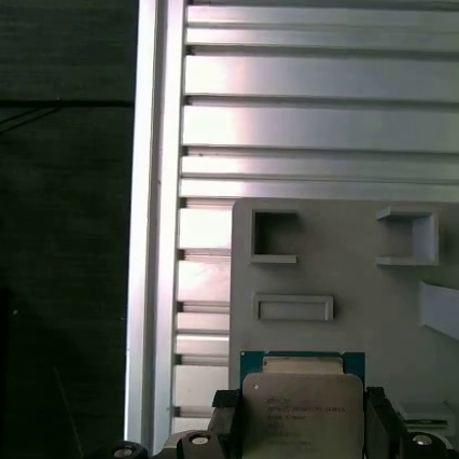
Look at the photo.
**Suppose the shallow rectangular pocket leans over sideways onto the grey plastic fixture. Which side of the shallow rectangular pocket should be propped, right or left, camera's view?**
right

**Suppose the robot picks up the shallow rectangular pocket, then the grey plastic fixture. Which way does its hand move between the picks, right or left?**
right

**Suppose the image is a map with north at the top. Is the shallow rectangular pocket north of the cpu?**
yes

